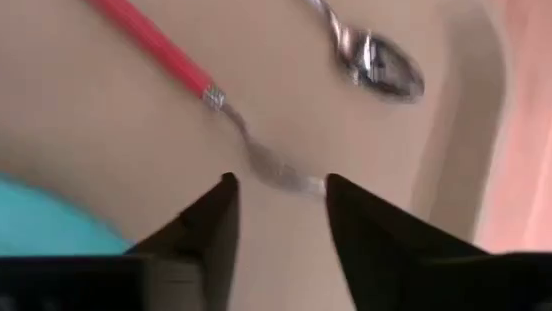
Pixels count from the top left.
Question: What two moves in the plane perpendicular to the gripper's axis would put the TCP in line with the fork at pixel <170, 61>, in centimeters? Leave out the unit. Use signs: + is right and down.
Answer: -5.2, -3.2

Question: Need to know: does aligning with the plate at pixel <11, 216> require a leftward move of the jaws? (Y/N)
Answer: Y

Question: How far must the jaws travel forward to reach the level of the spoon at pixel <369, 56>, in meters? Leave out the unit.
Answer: 0.104

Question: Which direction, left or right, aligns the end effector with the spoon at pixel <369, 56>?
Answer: right

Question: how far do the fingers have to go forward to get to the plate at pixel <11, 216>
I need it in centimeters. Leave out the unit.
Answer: 0.6

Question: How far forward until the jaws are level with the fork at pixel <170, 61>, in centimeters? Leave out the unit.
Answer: 6.2

